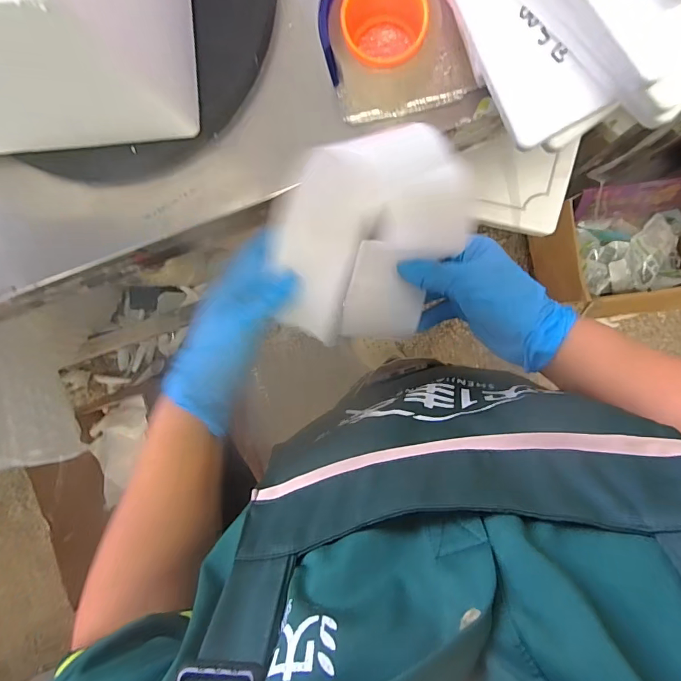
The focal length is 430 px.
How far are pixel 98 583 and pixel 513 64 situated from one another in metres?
0.500

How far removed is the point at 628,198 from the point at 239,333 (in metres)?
0.933

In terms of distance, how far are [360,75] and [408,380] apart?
33.4 centimetres

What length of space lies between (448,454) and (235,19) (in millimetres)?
495

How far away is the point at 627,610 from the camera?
6.01 inches

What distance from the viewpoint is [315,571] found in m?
0.200

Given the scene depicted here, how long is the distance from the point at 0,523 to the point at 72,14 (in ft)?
5.289

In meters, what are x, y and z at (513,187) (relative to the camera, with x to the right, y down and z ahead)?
(0.234, -0.203, 0.577)

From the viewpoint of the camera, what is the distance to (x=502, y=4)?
1.110 feet

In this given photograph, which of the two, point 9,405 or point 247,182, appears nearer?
point 247,182

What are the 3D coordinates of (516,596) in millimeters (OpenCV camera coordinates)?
(69, 100, 162)

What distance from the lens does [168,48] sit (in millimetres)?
424

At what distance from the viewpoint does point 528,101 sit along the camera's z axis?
351mm

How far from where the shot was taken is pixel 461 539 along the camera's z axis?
0.629 ft

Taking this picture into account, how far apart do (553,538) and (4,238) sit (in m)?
0.648

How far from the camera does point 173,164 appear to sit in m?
0.491

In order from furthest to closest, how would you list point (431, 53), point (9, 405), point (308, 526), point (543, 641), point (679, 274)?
point (679, 274)
point (9, 405)
point (431, 53)
point (308, 526)
point (543, 641)

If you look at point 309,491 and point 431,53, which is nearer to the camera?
point 309,491

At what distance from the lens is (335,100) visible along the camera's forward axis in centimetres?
47.7

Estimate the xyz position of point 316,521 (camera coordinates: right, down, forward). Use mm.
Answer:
(-12, 95, 223)

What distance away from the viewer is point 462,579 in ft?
0.584

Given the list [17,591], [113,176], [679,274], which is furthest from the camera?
[17,591]

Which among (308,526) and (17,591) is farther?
(17,591)
